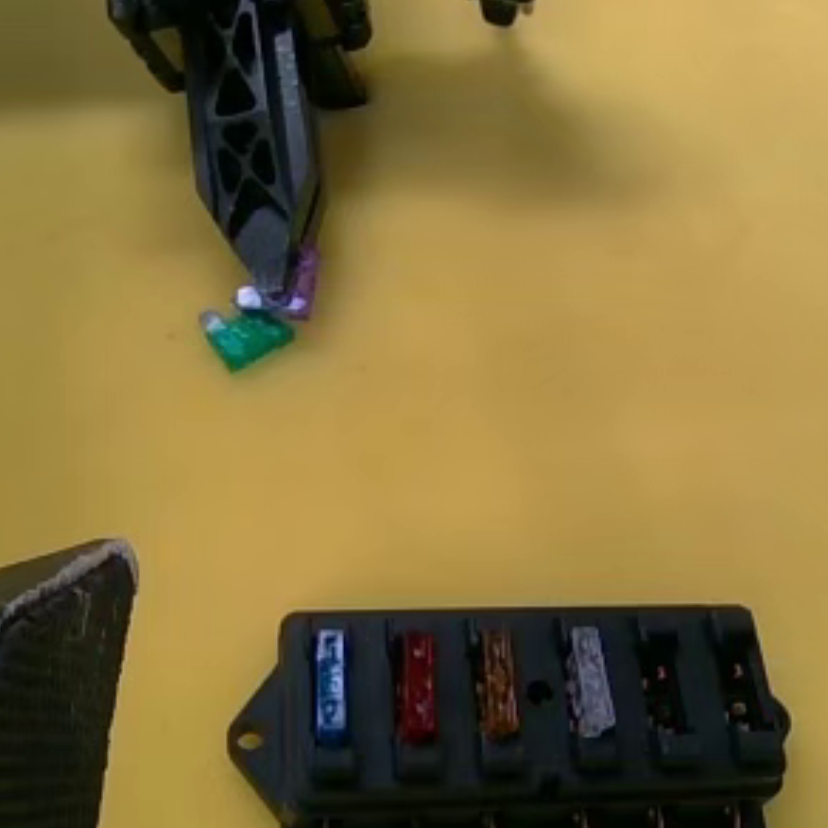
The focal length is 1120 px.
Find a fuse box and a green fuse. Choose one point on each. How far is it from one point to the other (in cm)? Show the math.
Fuse box: at (528, 741), depth ≈ 18.9 cm
Green fuse: at (248, 338), depth ≈ 25.0 cm
Offset across the image ≈ 9.5 cm
Depth offset = 25.0 - 18.9 = 6.1 cm
Straight-line distance = √(offset across the image² + depth offset²) = √(9.5² + 6.1²) = 11.3 cm
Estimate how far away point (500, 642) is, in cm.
19.6
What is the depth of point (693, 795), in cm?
19.2
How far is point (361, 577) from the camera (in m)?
0.23
